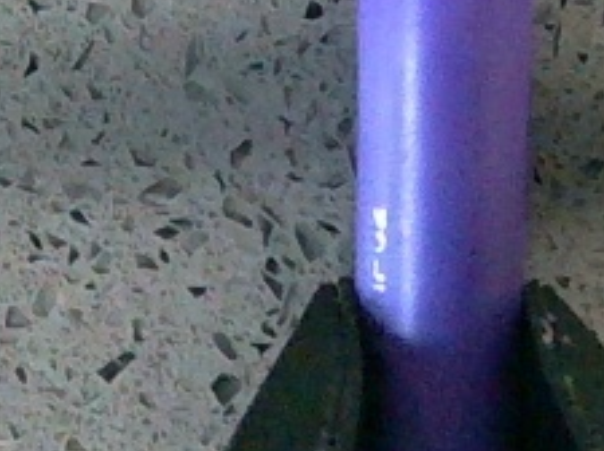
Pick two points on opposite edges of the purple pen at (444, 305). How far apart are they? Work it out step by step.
Actual span ≈ 1.3 cm
Edge pixels: (363, 303), (519, 307)
Span in pixels = sqrt((519 - 363)^2 + (307 - 303)^2) = 156 px
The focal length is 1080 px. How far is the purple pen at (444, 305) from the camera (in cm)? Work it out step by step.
Depth = focal length * actual span / span in pixels = 1080 * 1.3 / 156 = 9.0 cm
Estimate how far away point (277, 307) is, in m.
0.107
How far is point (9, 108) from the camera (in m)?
0.107
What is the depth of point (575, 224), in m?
0.105
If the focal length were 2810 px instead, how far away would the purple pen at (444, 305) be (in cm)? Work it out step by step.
Depth = focal length * actual span / span in pixels = 2810 * 1.3 / 156 = 23.4 cm
